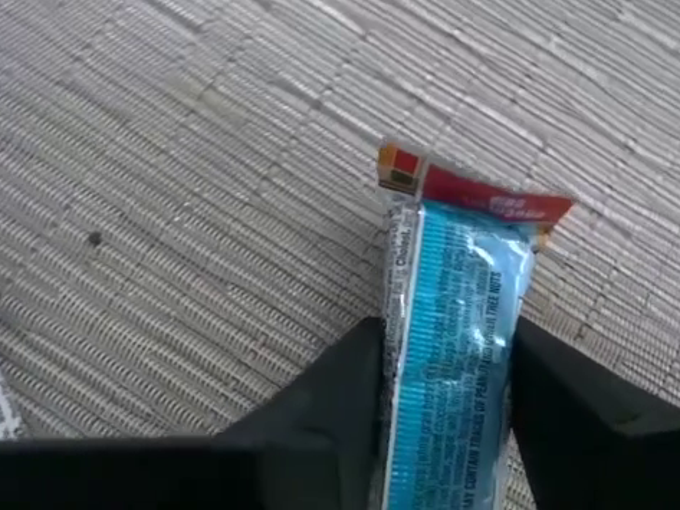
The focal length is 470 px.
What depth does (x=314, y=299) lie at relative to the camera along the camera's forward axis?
115mm

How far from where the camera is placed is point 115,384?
11.4 centimetres

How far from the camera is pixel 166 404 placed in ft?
0.370

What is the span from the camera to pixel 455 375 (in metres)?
0.089

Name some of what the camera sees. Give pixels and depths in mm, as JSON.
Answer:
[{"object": "blue granola bar", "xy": [452, 306], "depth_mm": 90}]

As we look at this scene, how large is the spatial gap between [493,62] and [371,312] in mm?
73

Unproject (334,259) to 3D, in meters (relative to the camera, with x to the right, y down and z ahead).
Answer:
(-0.001, 0.001, 0.116)

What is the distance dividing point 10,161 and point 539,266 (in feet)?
0.435

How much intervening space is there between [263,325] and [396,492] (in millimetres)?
49

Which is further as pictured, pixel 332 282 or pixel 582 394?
pixel 332 282

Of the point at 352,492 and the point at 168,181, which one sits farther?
the point at 168,181

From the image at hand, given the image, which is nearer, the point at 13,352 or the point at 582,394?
the point at 582,394

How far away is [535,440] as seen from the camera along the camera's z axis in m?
0.079

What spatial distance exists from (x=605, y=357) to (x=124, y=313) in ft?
0.385

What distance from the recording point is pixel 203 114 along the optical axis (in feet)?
0.399

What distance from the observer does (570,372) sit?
0.071 metres

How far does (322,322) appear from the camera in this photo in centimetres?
11.5

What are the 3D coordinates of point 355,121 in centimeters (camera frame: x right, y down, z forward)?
(0.4, -3.4, 12.0)
